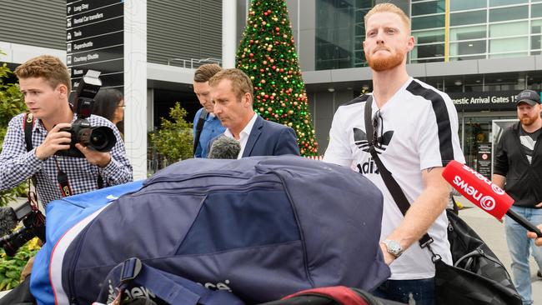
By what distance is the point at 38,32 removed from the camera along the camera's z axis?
2266 cm

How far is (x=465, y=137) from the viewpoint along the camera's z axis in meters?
25.2

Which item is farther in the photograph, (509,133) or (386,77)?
(509,133)

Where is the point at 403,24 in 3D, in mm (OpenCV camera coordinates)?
(567, -546, 2227)

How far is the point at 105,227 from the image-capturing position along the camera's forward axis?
1.27 meters

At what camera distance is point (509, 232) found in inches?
217

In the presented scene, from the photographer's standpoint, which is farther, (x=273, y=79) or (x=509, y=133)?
(x=273, y=79)

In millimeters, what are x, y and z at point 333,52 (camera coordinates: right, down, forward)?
(3326, -5335, 27953)

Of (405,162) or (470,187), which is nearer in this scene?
(470,187)

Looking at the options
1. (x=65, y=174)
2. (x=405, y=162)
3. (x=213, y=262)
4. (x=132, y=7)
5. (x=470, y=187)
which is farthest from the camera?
(x=132, y=7)

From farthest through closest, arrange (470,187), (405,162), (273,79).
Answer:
(273,79) → (405,162) → (470,187)

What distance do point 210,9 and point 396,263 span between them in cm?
3021

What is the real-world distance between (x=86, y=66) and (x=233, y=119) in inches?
233

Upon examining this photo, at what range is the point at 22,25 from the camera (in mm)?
22094

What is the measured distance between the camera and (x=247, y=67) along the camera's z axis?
38.0 feet

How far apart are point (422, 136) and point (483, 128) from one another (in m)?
24.7

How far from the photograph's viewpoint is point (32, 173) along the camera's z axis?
241cm

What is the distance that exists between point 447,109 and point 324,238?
1.18 metres

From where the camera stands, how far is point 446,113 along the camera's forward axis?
2.11m

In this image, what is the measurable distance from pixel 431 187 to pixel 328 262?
0.99 m

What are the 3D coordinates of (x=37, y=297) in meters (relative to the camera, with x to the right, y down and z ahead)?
(-0.59, 0.36, 1.31)

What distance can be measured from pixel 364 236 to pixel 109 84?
7672 millimetres

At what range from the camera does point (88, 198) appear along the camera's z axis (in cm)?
157
